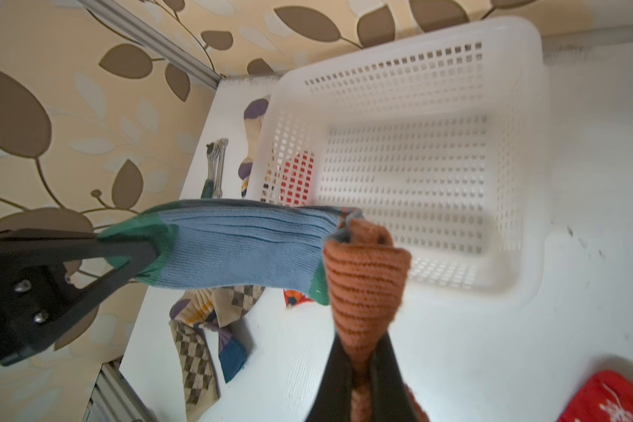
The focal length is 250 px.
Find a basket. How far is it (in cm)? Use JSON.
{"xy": [407, 129], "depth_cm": 38.2}
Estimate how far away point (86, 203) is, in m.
0.548
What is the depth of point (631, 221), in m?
0.248
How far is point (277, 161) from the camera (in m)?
0.413
